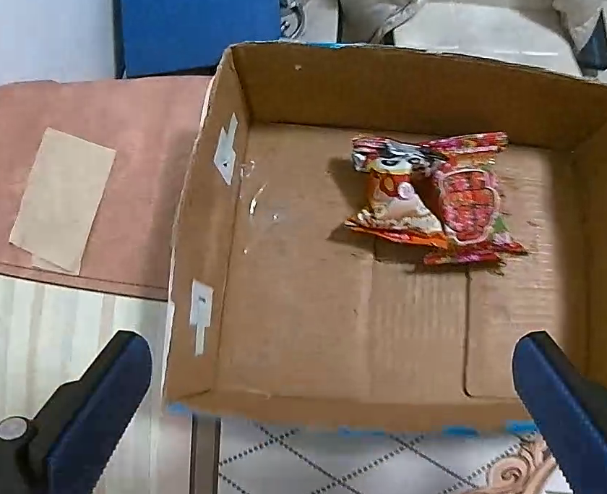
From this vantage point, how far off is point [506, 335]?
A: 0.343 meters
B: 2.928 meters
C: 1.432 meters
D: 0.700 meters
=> A
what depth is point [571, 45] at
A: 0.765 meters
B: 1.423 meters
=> A
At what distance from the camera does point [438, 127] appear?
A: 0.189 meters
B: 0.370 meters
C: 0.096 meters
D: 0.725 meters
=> B
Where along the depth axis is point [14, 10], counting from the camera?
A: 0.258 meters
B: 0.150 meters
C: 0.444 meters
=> C
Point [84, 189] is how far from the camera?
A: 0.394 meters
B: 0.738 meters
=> A
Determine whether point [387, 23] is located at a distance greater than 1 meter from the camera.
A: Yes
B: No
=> B
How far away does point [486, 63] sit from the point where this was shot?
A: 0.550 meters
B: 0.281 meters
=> B
